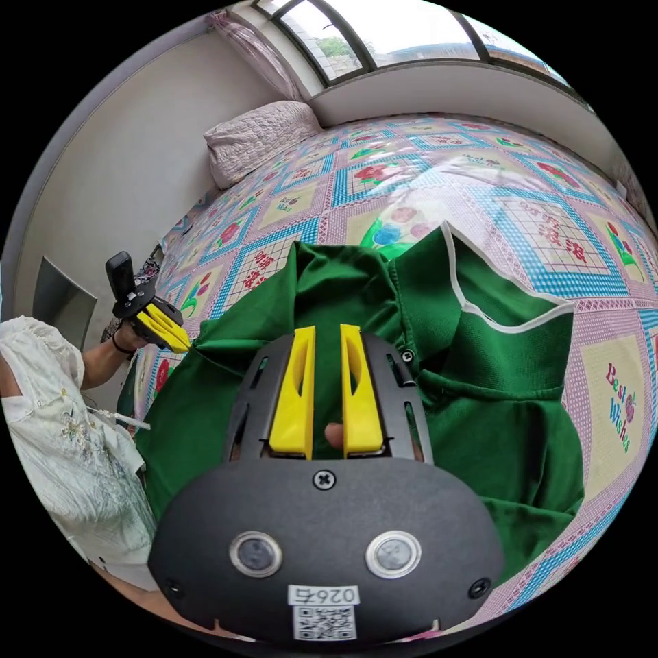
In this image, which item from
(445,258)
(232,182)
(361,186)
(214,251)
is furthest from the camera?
(232,182)

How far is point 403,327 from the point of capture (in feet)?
0.752

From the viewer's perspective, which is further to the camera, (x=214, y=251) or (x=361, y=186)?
(x=214, y=251)

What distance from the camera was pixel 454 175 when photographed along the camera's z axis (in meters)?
0.335

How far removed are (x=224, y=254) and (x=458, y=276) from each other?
750 mm

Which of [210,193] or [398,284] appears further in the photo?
[210,193]

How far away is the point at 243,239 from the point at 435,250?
2.153 ft

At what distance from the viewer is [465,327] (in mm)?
169

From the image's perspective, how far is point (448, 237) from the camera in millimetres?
211

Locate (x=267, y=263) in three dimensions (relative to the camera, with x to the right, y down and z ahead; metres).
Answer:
(-0.162, -0.181, 0.475)

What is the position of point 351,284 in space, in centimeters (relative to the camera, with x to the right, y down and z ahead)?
(3.2, -7.1, 28.0)

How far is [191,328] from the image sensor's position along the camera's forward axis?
0.512 m

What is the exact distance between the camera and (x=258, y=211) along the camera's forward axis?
0.719m

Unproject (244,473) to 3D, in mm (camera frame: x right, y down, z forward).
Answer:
(-25, 42, 45)

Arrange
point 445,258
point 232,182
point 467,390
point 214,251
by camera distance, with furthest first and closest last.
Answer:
point 232,182 > point 214,251 > point 445,258 > point 467,390

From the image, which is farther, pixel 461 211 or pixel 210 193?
pixel 210 193

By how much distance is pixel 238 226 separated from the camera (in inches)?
28.89

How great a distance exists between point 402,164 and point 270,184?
77.7 centimetres

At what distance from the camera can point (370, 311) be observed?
261 millimetres

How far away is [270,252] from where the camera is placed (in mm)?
495

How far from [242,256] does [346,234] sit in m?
0.364

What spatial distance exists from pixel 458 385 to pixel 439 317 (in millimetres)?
85

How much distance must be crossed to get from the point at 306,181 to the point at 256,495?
3.013 ft
